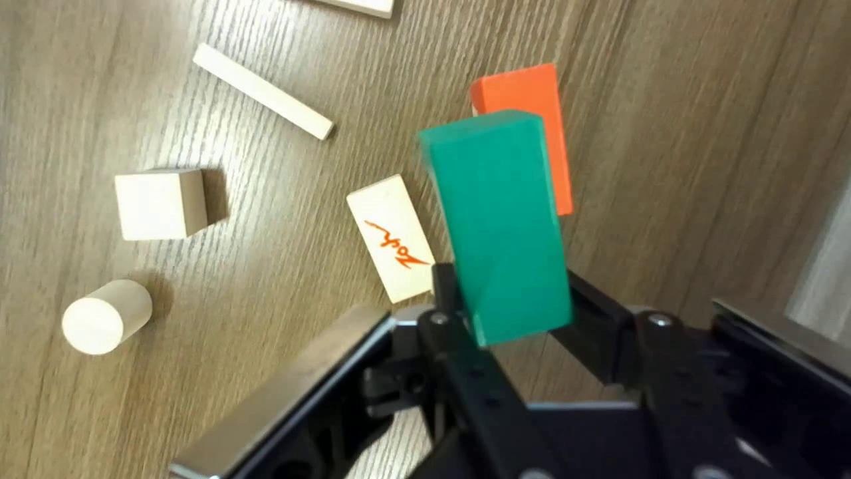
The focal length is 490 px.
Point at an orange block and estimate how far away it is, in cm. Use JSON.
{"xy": [522, 90], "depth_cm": 18.9}
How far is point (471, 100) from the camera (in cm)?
24.4
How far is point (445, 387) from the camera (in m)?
0.097
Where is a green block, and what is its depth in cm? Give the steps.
Location: (498, 219)
Opposite edges: (450, 239), (556, 213)
Size in the image = sqrt((556 - 450)**2 + (239 - 213)**2) = 109 px
Real size ~ 3.0 cm
Distance = focal length * real size / size in the image = 490 * 3.0 / 109 = 13.5 cm
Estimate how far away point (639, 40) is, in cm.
24.0
